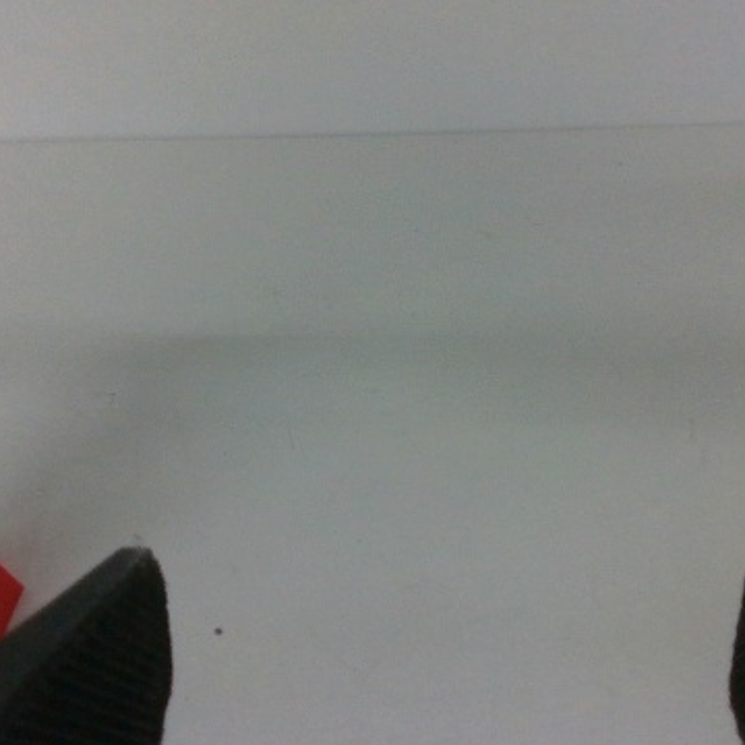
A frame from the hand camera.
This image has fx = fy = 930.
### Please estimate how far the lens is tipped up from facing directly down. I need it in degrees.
approx. 38°

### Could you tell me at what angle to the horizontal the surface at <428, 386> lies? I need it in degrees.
approx. 0°

